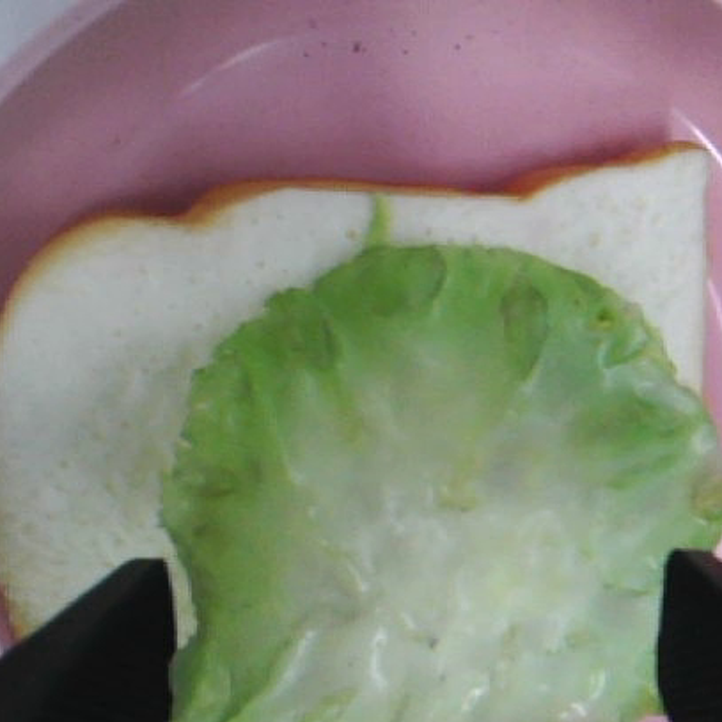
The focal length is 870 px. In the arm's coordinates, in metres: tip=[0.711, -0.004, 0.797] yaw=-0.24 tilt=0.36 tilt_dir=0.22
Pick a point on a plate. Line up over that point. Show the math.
Plate: at (141, 105)
Where the gripper would land: (352, 535)
Gap right in the picture ≈ -0.030 m
Gap up in the picture ≈ 0.071 m
Picture right, in the arm's axes = (cos(yaw), sin(yaw)) = (cos(-0.24), sin(-0.24)) = (0.971, -0.238)
Picture up, in the arm's axes = (-sin(yaw), cos(yaw)) = (0.238, 0.971)
Move = gap right × picture right + gap up × picture up = -0.030 × (0.971, -0.238) + 0.071 × (0.238, 0.971) = (-0.012, 0.076) m
New position = tip + move = (0.711, -0.004) + (-0.012, 0.076) = (0.699, 0.072) m
Distance to move = √((-0.012)² + 0.076²) = 0.077 m
Lined up already (within 0.02 m)? 0.077 ≥ 0.02, so no
